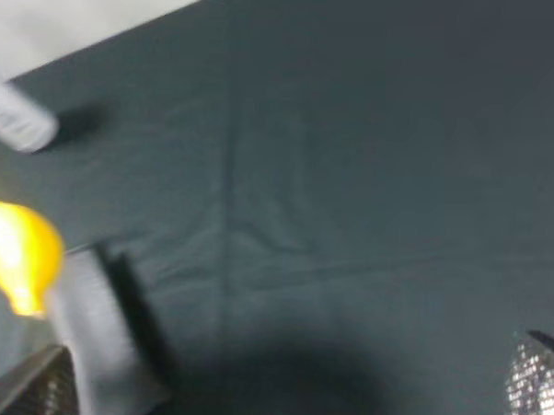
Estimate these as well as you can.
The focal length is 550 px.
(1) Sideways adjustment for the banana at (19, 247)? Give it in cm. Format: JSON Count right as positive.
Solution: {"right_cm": -13.6}
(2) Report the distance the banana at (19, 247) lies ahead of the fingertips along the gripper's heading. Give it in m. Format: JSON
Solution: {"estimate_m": 0.175}
